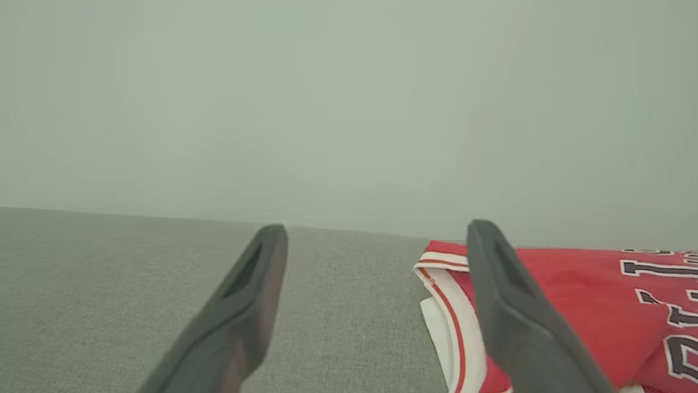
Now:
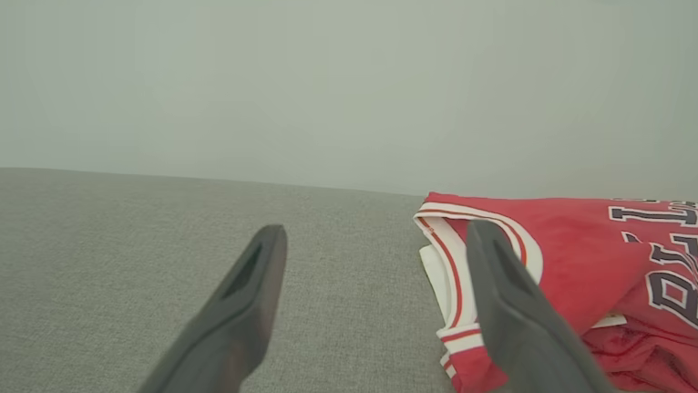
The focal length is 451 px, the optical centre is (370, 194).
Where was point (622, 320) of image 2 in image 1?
[640, 391]
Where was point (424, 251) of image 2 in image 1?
[425, 303]
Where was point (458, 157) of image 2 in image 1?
[461, 196]
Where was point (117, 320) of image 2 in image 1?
[96, 383]
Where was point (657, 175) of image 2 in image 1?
[665, 214]
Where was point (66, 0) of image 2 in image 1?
[67, 40]
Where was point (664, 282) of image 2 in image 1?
[684, 348]
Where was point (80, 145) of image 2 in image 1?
[77, 183]
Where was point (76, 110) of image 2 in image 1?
[74, 148]
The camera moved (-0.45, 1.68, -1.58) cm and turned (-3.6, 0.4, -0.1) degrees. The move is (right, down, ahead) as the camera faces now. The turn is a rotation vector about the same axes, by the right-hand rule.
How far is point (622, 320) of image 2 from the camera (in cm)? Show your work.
Match in image 1: (640, 391)
Lens distortion: small
With the camera's turn undone = (640, 391) rotated by (3.6, -0.4, 0.1) degrees = (629, 358)
Parallax in y = 358 - 320 = 38 px
Pixels from centre = 358 - 194 = 164 px
Depth = (focal length · move down - pixels from centre · move ahead) / parallax = (451 · 1.68 - 164 · (-1.58)) / 38 = (757.68 - (-259.12)) / 38 = 1016.8 / 38 = 26.8 cm
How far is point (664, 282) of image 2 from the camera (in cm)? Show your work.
Match in image 1: (684, 348)
Lens distortion: small
With the camera's turn undone = (684, 348) rotated by (3.6, -0.4, 0.1) degrees = (673, 317)
Parallax in y = 317 - 282 = 35 px
Pixels from centre = 317 - 194 = 123 px
Depth = (focal length · move down - pixels from centre · move ahead) / parallax = (451 · 1.68 - 123 · (-1.58)) / 35 = (757.68 - (-194.34)) / 35 = 952.02 / 35 = 27.2 cm
